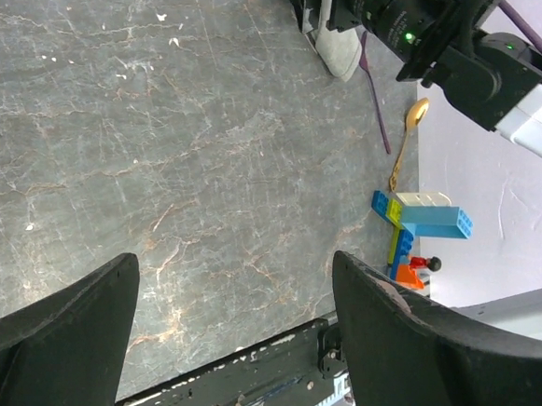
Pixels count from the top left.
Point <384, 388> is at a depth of 9.9 centimetres.
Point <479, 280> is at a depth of 80.8 centimetres.
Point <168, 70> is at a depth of 38.2 centimetres.
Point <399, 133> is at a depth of 76.5 centimetres.
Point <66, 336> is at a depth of 8.3 centimetres.
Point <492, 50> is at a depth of 34.5 centimetres.
